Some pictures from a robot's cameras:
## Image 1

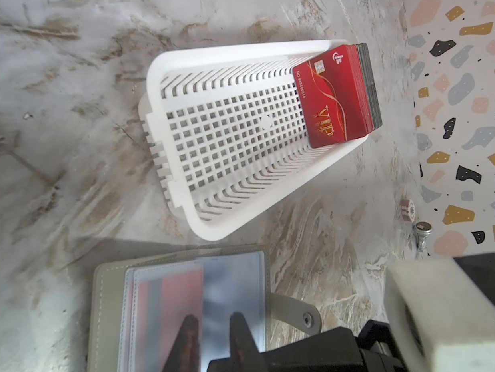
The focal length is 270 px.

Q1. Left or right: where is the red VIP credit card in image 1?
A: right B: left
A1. A: right

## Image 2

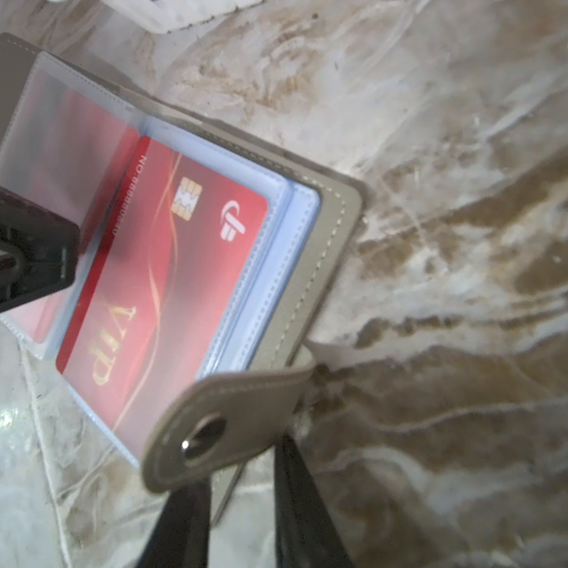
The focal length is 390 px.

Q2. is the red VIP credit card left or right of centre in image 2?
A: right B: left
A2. B: left

